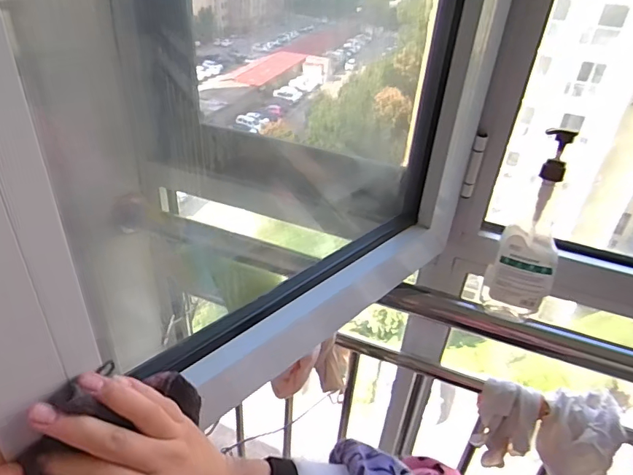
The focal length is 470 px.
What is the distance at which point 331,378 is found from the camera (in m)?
0.891

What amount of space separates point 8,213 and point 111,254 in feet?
2.464

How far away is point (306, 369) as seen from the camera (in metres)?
0.816

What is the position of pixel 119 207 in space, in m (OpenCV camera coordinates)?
(-0.385, -0.058, 0.915)

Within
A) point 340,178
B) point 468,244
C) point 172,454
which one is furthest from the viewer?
point 340,178

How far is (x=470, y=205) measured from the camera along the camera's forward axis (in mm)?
682

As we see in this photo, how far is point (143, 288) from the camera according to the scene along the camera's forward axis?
102.2cm

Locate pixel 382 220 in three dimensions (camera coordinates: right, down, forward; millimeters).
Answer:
(108, -28, 762)

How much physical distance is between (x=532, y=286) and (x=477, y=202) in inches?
5.54

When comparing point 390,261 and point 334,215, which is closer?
point 390,261

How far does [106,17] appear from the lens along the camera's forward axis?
2.519 feet

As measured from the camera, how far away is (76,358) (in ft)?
0.983

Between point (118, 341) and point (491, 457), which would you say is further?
point (118, 341)

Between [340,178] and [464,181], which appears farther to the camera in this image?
[340,178]

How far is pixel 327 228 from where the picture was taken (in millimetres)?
901

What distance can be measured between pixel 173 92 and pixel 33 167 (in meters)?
0.694

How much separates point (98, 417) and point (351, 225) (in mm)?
588

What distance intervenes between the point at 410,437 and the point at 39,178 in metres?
0.863

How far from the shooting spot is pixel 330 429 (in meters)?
1.052

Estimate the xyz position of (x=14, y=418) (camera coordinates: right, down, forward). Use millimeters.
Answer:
(-183, 110, 284)

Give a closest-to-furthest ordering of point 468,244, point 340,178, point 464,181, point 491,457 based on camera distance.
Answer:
point 464,181
point 468,244
point 491,457
point 340,178

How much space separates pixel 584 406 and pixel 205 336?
619mm

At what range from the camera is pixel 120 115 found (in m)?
0.855
